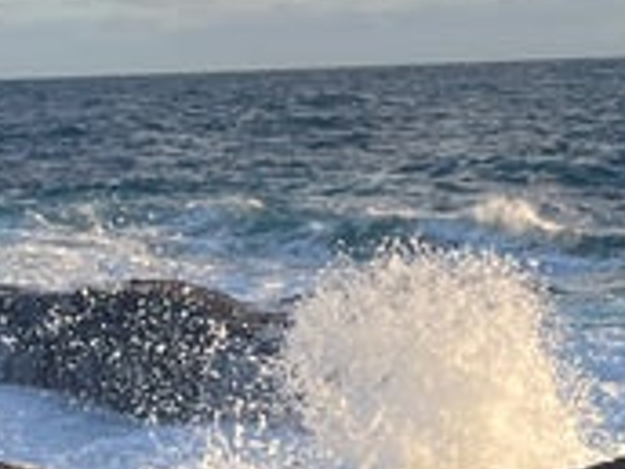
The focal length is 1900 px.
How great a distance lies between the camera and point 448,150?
146 feet

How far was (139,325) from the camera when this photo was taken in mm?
14426

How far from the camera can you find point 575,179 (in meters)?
35.1

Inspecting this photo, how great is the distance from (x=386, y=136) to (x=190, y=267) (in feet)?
91.7

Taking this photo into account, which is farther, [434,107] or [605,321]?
[434,107]

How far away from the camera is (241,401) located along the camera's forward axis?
13.1m

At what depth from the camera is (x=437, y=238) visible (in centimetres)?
2711

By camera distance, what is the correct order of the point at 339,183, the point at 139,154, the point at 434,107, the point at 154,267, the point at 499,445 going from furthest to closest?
the point at 434,107 → the point at 139,154 → the point at 339,183 → the point at 154,267 → the point at 499,445

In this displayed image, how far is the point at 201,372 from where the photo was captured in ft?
44.6

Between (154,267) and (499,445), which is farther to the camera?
(154,267)

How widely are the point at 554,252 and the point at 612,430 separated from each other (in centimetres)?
1118

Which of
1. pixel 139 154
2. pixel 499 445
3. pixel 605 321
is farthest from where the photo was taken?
pixel 139 154

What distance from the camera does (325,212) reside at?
93.9 feet

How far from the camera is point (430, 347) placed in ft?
40.5

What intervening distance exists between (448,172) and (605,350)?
69.1ft

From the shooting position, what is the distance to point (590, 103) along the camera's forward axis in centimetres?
7120

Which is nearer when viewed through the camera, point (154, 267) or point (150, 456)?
point (150, 456)

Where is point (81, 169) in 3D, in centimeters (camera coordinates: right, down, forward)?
(-479, -136, 3912)

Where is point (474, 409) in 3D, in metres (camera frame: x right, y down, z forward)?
(0.96, 1.05, 11.50)

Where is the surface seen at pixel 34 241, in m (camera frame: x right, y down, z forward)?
(-3.85, 0.10, 26.02)

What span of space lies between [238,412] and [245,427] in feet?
0.62

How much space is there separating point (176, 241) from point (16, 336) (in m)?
11.8

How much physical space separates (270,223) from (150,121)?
3635 cm
